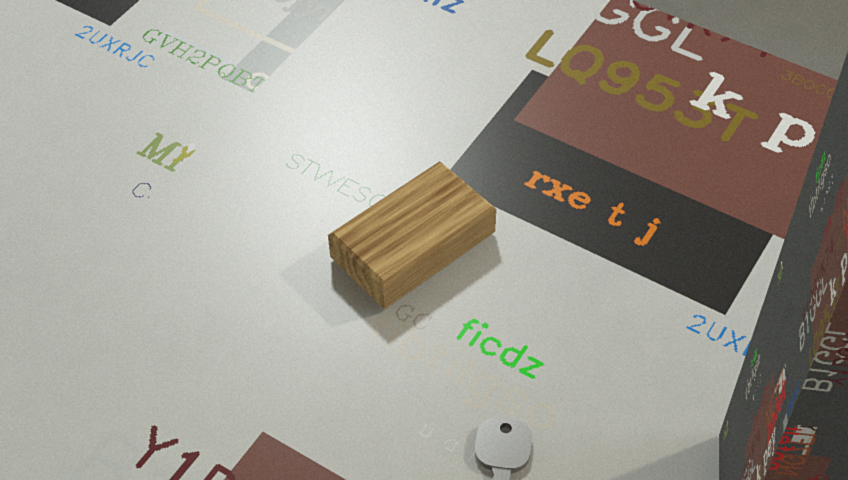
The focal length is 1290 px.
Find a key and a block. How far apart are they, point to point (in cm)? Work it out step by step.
Key: pixel (503, 446), depth ≈ 42.0 cm
Block: pixel (412, 234), depth ≈ 45.9 cm
Gap in the image plane ≈ 7.5 cm
Depth gap = 45.9 - 42.0 = 3.9 cm
Straight-line distance = √(gap in the image plane² + depth gap²) = √(7.5² + 3.9²) = 8.5 cm
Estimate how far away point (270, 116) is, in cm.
51.8
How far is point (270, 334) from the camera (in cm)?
45.2
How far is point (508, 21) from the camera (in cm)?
55.1
